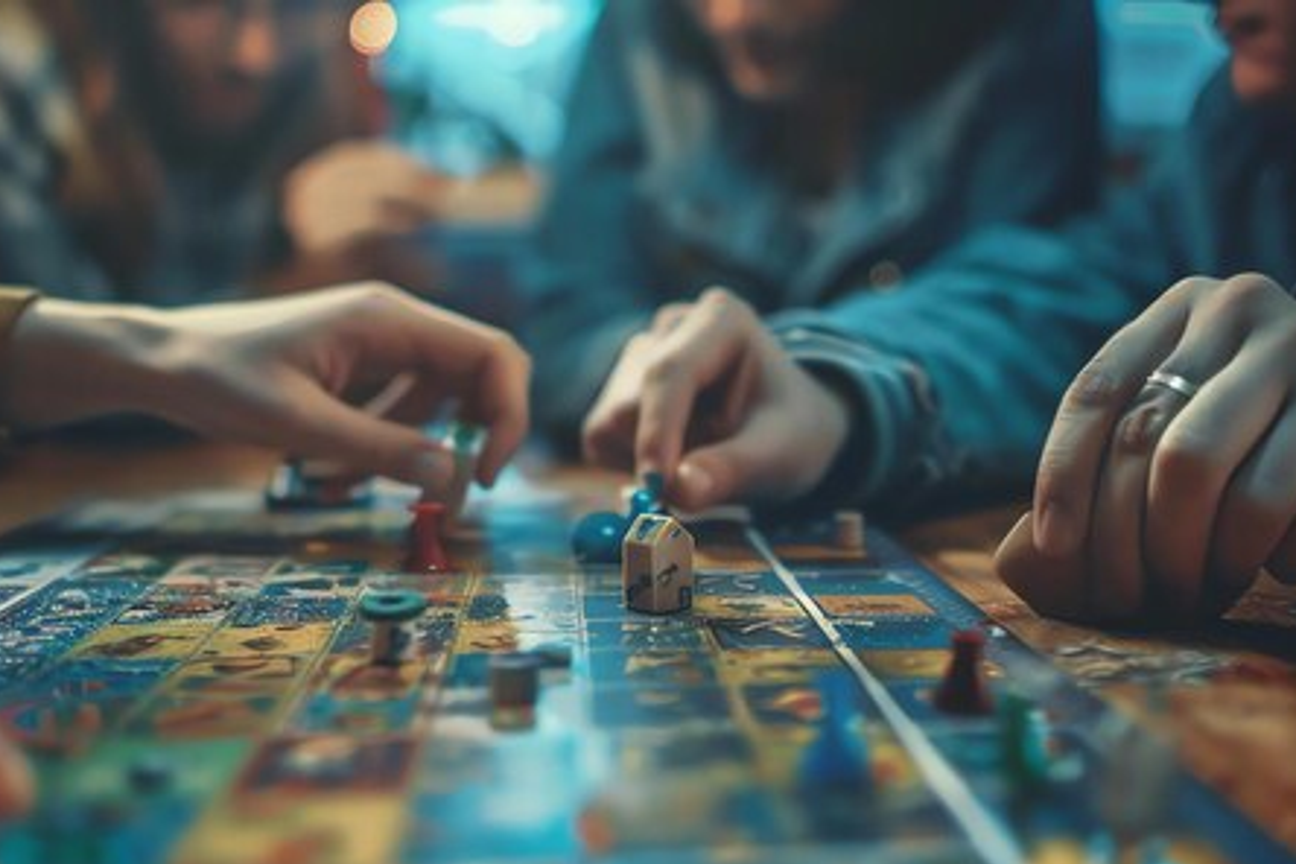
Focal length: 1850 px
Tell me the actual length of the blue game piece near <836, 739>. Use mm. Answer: about 27 millimeters
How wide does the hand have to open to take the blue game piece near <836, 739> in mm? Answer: about 13 millimeters
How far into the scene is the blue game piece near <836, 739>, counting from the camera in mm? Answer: about 442 millimeters
